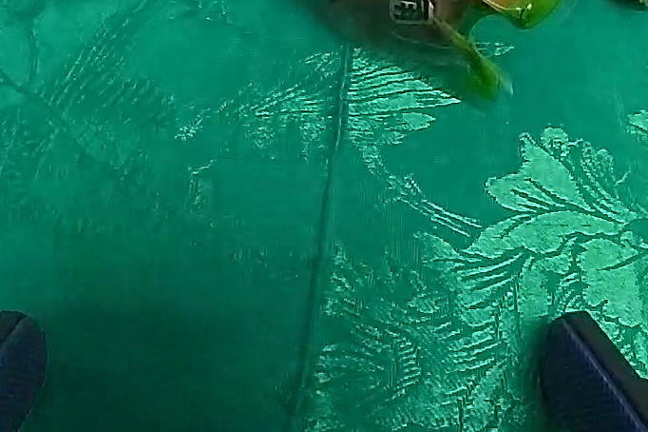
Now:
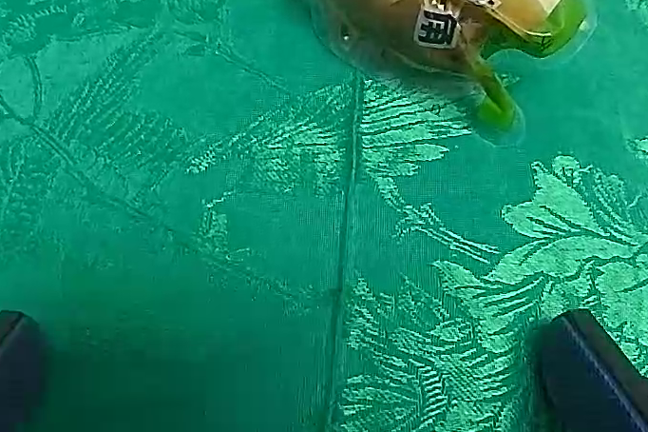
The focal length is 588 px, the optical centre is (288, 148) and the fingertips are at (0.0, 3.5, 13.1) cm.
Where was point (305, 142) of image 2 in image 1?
[292, 109]
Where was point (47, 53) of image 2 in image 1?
[44, 20]
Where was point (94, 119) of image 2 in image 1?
[87, 85]
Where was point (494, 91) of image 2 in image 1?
[477, 64]
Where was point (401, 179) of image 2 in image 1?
[386, 148]
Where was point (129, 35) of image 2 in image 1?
[124, 1]
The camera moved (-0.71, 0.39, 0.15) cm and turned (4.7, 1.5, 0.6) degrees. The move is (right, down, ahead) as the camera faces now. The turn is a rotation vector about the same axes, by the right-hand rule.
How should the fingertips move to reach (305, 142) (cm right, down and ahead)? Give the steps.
Same point in image 1: (292, 109)
Lens distortion: small
Without the rotation = (292, 109) rotated by (-4.7, -1.5, -0.6) degrees = (276, 157)
Parallax in x = 276 - 305 = -29 px
Pixels from centre = 276 - 288 = -12 px
Depth = (focal length * move right - pixels from centre * move ahead) / parallax = (588 * (-0.71) - (-12) * 0.15) / (-29) = (-417.48 - (-1.8)) / (-29) = -415.68 / (-29) = 14.3 cm
Right of the camera = (x - centre x) * depth / focal length = (305 - 288) * 14.3 / 588 = 0.4 cm
Down from the camera = (y - centre y) * depth / focal length = (142 - 148) * 14.3 / 588 = -0.1 cm
Offset = (right, down, depth) - fingertips = (0.4, -0.1, 14.3) - (0.0, 3.5, 13.1) = (0.4, -3.6, 1.2) cm
If I closed now, would that point be between the fingertips? no
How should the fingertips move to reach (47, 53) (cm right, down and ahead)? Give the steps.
Same point in image 1: (44, 20)
Lens distortion: too large to triangulate
Depth ≈ 16.9 cm
Right of the camera ≈ -7.4 cm
Down from the camera ≈ -2.9 cm
Offset = (right, down, depth) - fingertips = (-7.4, -2.9, 16.9) - (0.0, 3.5, 13.1) = (-7.4, -6.4, 3.8) cm
If I closed now, would that point be between the fingertips? no
